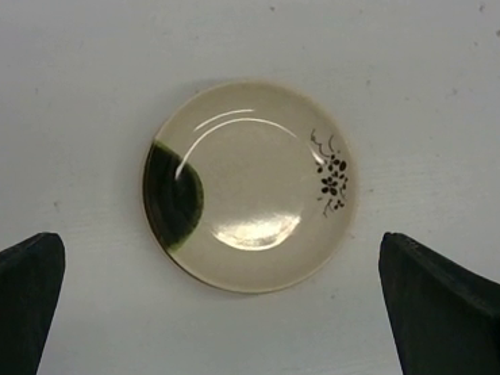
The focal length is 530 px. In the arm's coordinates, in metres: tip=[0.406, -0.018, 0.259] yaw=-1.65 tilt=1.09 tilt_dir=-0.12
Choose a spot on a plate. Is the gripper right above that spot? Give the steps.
Plate: pixel (250, 179)
Where the gripper would land: (208, 275)
Error right in the picture ~ 0.031 m
Error up in the picture ~ 0.071 m
Picture right, in the arm's axes = (cos(yaw), sin(yaw)) = (cos(-1.65), sin(-1.65)) = (-0.079, -0.997)
Picture up, in the arm's axes = (-sin(yaw), cos(yaw)) = (0.997, -0.079)
Move = error right * picture right + error up * picture up = 0.031 * (-0.079, -0.997) + 0.071 * (0.997, -0.079) = (0.068, -0.037) m
Goal = tip + move = (0.406, -0.018) + (0.068, -0.037) = (0.474, -0.055) m
Distance to move = sqrt(0.068**2 + (-0.037)**2) = 0.077 m
Lined up (within 0.02 m)? 0.077 >= 0.02, so no
